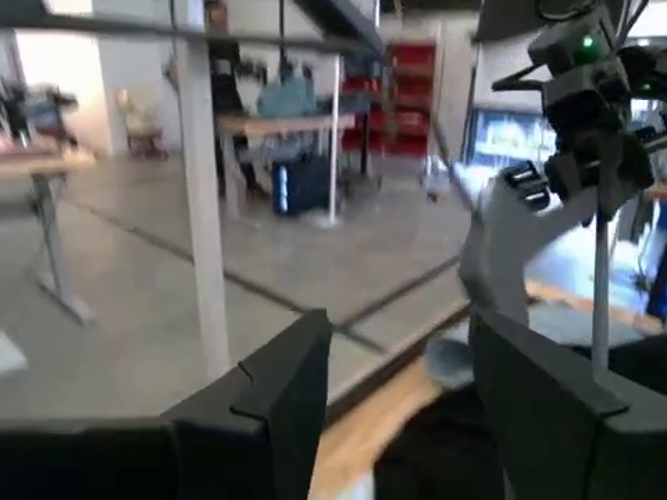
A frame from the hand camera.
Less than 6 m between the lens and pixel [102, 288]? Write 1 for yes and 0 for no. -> 1
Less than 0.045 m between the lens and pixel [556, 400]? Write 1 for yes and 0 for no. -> 0
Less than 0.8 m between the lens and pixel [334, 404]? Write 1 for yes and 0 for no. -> 1
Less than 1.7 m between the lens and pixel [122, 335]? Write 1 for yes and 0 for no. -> 0
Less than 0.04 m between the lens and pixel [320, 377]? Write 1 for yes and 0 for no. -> 0
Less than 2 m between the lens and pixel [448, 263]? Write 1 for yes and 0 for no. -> 0
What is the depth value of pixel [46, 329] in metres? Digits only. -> 2.43
